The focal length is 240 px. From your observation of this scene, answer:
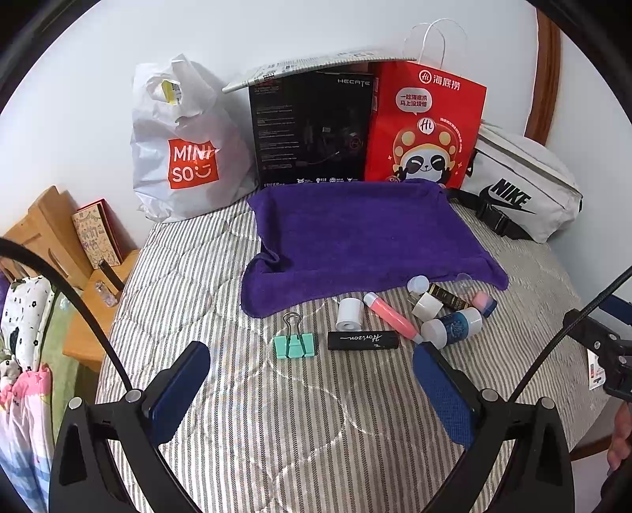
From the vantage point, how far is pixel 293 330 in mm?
273

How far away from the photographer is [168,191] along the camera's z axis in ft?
1.136

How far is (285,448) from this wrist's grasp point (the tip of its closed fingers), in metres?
0.145

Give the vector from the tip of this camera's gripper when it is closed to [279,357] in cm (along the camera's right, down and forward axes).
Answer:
(-3.5, 5.6, 12.0)

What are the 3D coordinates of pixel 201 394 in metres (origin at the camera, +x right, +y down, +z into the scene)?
(-0.119, 0.131, 0.219)

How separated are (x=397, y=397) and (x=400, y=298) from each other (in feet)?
0.421

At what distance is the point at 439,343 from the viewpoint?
0.228 metres

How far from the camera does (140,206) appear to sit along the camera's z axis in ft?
1.315

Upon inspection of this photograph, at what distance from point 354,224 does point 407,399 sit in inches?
10.81

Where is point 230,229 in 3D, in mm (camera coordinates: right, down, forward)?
(-140, -76, 394)

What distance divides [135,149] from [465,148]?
0.620m

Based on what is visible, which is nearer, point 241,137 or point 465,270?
point 465,270

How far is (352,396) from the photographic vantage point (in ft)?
0.727

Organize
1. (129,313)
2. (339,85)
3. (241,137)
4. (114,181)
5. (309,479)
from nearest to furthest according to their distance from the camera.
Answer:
(309,479), (129,313), (339,85), (241,137), (114,181)

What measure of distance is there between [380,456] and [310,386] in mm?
104

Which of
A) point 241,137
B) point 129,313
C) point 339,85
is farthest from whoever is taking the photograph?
point 241,137

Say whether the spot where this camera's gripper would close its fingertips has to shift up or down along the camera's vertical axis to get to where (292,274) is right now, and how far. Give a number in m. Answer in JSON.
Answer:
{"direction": "up", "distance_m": 0.034}

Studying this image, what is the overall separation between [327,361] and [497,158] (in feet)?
1.682

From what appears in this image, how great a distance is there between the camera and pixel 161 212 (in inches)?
15.12

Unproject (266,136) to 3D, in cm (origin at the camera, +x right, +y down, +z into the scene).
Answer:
(-8.0, -24.1, 37.2)

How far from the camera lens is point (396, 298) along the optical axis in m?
0.299

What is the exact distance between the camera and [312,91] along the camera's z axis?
31.5 cm

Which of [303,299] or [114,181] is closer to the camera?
[303,299]

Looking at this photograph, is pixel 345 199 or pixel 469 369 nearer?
pixel 469 369

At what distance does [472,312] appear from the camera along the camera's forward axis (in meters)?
0.242

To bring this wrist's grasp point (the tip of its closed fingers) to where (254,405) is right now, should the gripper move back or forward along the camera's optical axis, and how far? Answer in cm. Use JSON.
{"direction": "forward", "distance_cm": 8.6}

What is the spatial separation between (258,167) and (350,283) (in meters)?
0.287
